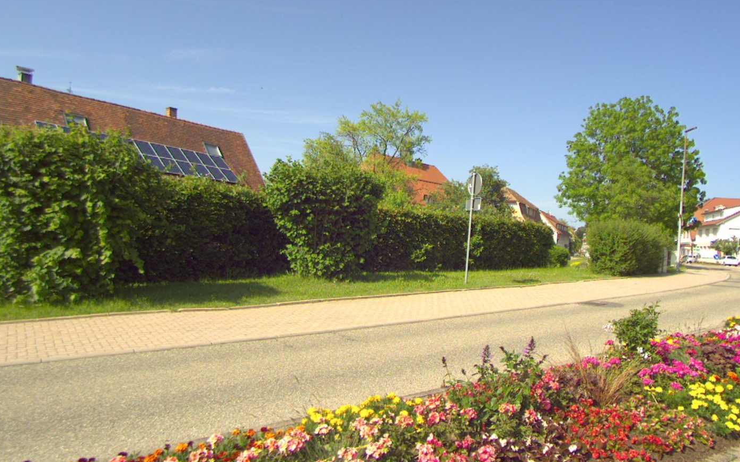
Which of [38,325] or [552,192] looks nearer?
[38,325]

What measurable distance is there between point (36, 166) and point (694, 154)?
129ft

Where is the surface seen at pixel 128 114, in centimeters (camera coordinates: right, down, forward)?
(-1503, -697, 3228)

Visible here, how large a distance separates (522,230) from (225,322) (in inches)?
717

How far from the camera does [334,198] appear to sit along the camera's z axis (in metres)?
12.6

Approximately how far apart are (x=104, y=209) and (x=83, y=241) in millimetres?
704

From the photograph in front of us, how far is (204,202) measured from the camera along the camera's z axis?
12.5 metres

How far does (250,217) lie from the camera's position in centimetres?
1408

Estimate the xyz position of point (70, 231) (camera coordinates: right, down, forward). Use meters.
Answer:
(-5.10, 0.01, 8.85)

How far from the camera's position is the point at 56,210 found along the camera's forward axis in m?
8.42

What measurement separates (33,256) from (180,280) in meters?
4.11

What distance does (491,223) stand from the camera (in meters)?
22.1

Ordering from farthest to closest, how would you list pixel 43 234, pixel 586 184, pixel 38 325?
1. pixel 586 184
2. pixel 43 234
3. pixel 38 325

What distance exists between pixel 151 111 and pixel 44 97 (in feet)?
20.9

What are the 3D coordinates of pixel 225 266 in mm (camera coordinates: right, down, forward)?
(-3717, 884, 13318)

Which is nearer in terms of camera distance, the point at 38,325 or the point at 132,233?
the point at 38,325

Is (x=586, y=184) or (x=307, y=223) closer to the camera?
(x=307, y=223)

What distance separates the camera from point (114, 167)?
917 centimetres

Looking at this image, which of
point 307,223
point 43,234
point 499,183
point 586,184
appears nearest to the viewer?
point 43,234

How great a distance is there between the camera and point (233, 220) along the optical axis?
13.2 metres

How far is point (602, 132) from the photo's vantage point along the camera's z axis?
35570 mm

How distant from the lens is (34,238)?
8790mm

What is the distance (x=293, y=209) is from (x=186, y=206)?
254 cm
